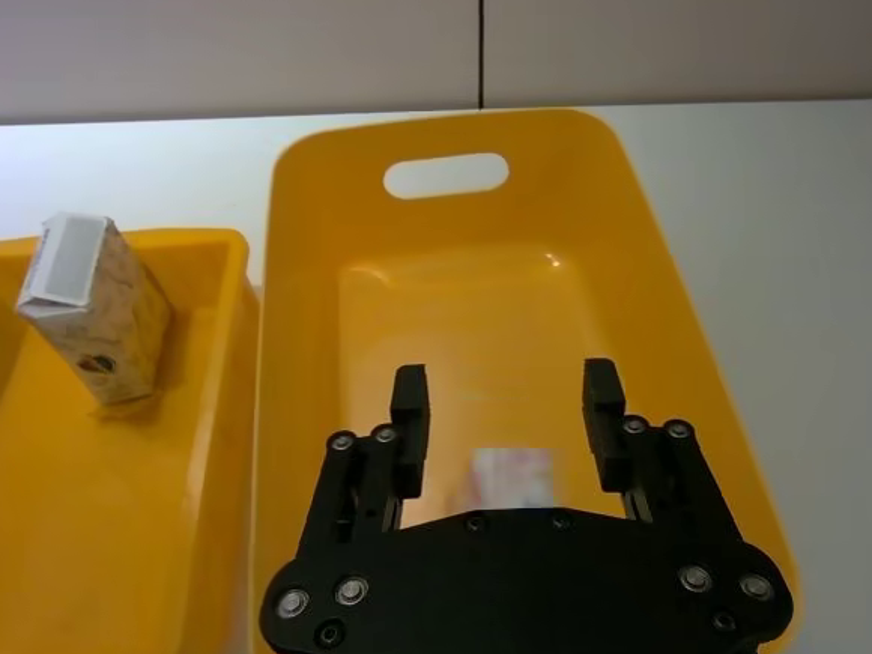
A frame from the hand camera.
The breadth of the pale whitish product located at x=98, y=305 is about 0.067 meters.
